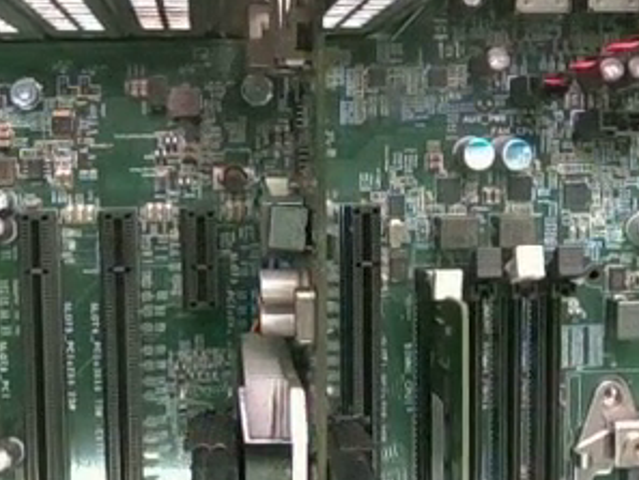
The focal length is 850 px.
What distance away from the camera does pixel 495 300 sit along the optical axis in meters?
0.221

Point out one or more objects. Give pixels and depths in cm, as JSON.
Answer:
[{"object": "motherboard", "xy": [104, 160], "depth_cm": 21.1}, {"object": "gpu", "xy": [270, 418], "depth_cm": 13.9}]

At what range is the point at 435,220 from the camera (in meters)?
0.224

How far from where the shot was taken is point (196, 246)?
21.1cm

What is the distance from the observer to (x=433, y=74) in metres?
0.221

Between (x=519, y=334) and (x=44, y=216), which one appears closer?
(x=44, y=216)

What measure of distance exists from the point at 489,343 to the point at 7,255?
0.412 ft

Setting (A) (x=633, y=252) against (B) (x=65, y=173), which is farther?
(A) (x=633, y=252)

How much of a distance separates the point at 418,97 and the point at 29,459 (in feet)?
0.448

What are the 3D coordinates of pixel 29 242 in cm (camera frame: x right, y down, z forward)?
(-7.2, 0.1, 20.5)

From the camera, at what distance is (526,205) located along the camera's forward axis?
228 mm

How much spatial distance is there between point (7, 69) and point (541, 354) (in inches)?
6.10

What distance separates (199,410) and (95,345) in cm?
3.1

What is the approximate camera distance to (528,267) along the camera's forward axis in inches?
8.25

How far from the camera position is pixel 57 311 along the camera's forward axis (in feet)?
0.695

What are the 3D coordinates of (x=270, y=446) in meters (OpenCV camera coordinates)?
(-0.008, 0.032, 0.133)

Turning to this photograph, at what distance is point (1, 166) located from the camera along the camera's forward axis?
0.678ft
